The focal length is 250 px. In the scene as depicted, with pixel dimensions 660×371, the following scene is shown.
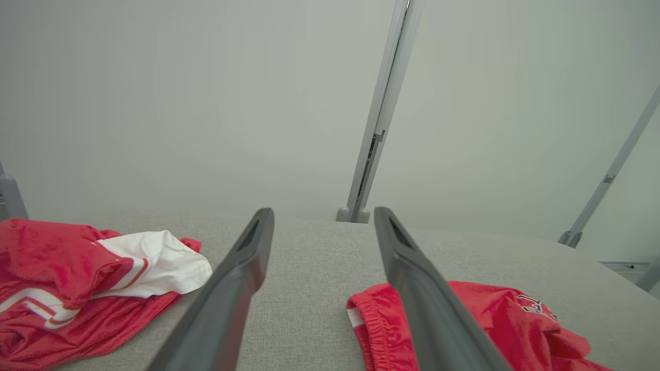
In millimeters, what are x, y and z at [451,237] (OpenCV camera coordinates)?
(247, 84, 512)

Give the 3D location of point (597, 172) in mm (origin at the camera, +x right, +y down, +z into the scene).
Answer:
(1039, -92, 936)

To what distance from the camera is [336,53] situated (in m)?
0.64

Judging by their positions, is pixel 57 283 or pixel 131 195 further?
pixel 131 195

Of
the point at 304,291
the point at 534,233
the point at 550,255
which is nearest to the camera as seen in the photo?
the point at 304,291

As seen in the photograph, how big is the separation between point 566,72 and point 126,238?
114.3 centimetres

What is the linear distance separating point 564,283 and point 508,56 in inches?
24.66

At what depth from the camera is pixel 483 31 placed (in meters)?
0.66

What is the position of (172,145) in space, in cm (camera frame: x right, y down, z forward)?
(-42.0, -13.6, 66.6)

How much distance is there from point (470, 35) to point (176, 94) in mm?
780

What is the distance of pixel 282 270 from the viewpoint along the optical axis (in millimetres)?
323

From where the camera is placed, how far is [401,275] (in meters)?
0.08

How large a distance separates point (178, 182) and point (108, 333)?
1.943ft

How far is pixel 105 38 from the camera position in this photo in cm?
54.2

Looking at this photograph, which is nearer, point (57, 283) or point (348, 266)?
point (57, 283)

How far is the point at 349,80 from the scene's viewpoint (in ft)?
2.19

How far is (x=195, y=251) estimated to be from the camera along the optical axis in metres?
0.29

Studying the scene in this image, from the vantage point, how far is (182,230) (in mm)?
368

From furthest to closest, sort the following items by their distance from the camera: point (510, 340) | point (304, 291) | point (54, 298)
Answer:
point (304, 291) > point (510, 340) > point (54, 298)

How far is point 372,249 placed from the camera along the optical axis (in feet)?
1.33

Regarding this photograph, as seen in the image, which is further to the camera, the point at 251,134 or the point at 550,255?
the point at 251,134

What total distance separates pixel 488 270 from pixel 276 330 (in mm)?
355

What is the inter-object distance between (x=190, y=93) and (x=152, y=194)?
31.3 cm
